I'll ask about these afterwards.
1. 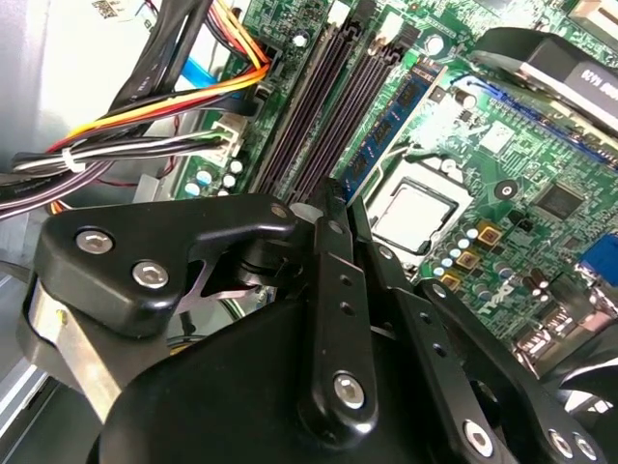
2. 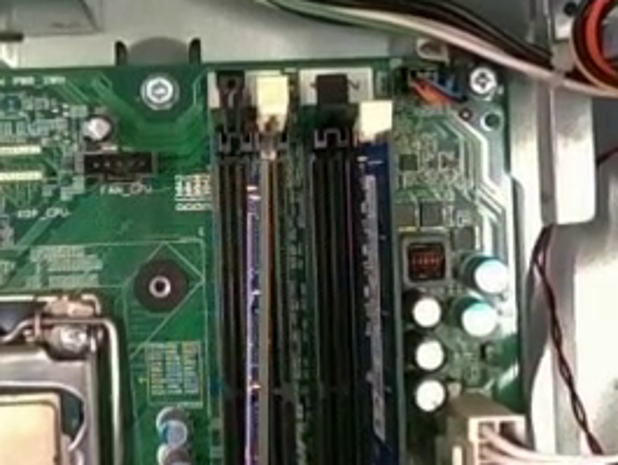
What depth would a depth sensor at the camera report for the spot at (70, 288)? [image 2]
203 millimeters
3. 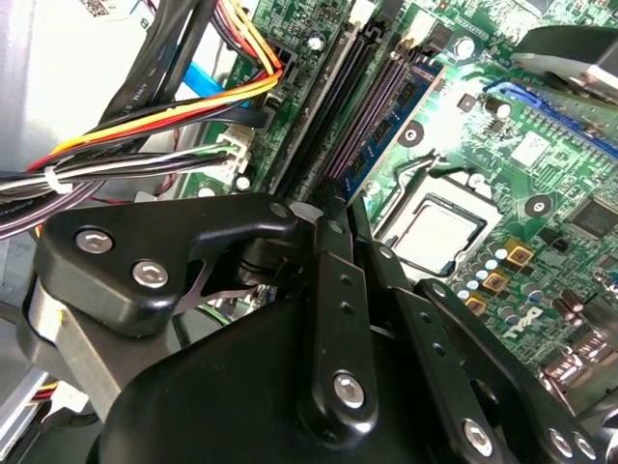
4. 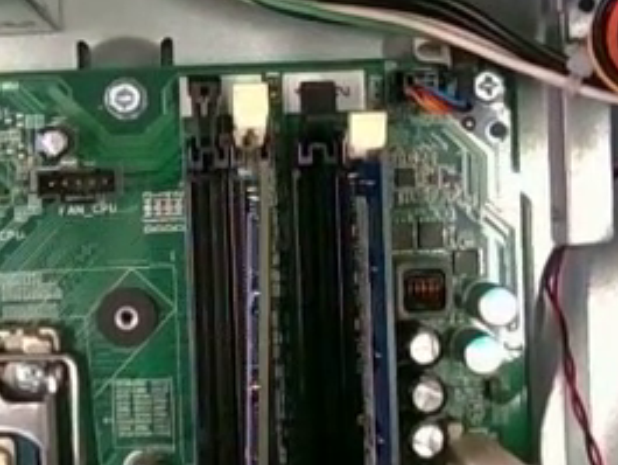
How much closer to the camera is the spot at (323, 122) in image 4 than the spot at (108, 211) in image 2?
30 millimeters
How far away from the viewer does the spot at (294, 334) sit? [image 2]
200 millimeters
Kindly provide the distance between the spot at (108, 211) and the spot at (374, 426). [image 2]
74 millimeters
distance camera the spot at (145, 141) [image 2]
204 millimeters
